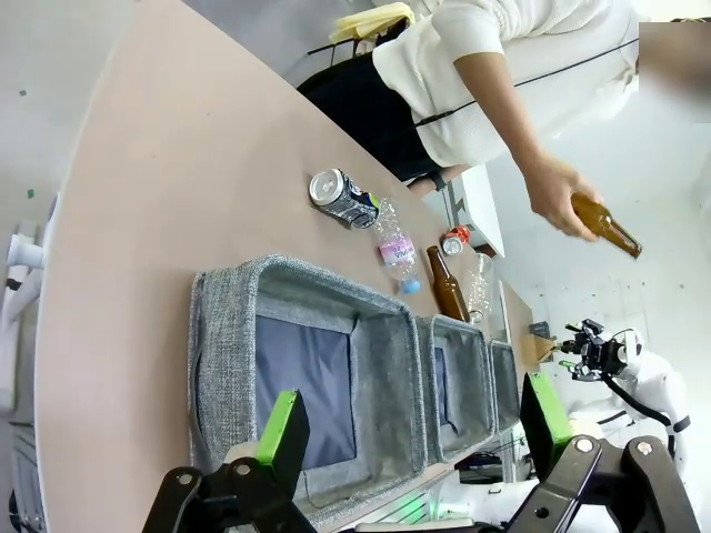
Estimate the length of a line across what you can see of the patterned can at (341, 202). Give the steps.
Real size ≈ 5.1 cm
Opposite edges: (332, 214), (355, 185)
Apparent size = √((355 - 332)² + (214 - 185)²) = 37 px
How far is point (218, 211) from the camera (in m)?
0.37
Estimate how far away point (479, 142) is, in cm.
75.9
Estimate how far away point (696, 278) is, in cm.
266.1
